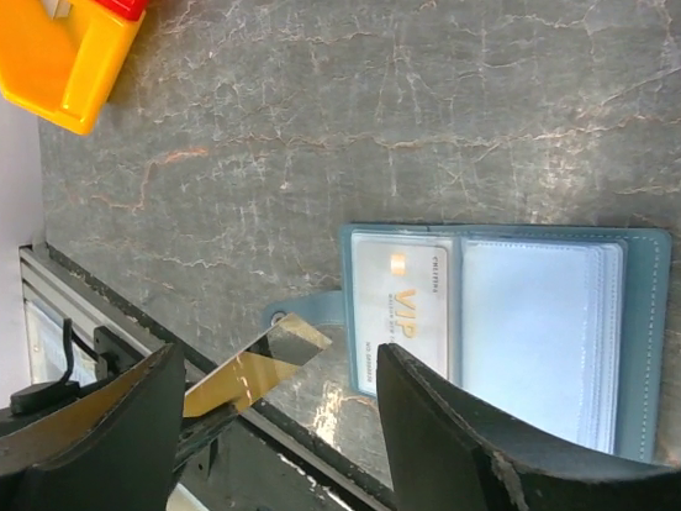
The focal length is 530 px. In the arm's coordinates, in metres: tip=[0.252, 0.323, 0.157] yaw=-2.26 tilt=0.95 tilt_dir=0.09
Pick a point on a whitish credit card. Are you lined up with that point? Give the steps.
Whitish credit card: at (401, 298)
Going straight down, the gripper lands at: (490, 274)
Offset right in the picture ~ -0.047 m
Offset up in the picture ~ -0.021 m
Picture right, in the arm's axes = (cos(yaw), sin(yaw)) = (cos(-2.26), sin(-2.26)) = (-0.636, -0.772)
Picture up, in the arm's axes = (-sin(yaw), cos(yaw)) = (0.772, -0.636)
Move = offset right * picture right + offset up * picture up = -0.047 * (-0.636, -0.772) + (-0.021) * (0.772, -0.636) = (0.014, 0.050) m
New position = tip + move = (0.252, 0.323) + (0.014, 0.050) = (0.266, 0.373) m
Length of the move = sqrt(0.014**2 + 0.050**2) = 0.052 m
Lined up (within 0.02 m)? 0.052 >= 0.02, so no
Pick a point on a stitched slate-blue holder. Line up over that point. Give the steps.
Stitched slate-blue holder: at (325, 309)
Going straight down, the gripper lands at: (490, 274)
Offset right in the picture ~ -0.107 m
Offset up in the picture ~ -0.042 m
Picture right, in the arm's axes = (cos(yaw), sin(yaw)) = (cos(-2.26), sin(-2.26)) = (-0.636, -0.772)
Picture up, in the arm's axes = (-sin(yaw), cos(yaw)) = (0.772, -0.636)
Move = offset right * picture right + offset up * picture up = -0.107 * (-0.636, -0.772) + (-0.042) * (0.772, -0.636) = (0.036, 0.109) m
New position = tip + move = (0.252, 0.323) + (0.036, 0.109) = (0.288, 0.432) m
Length of the move = sqrt(0.036**2 + 0.109**2) = 0.115 m
Lined up to begin with (within 0.02 m)? 0.115 >= 0.02, so no
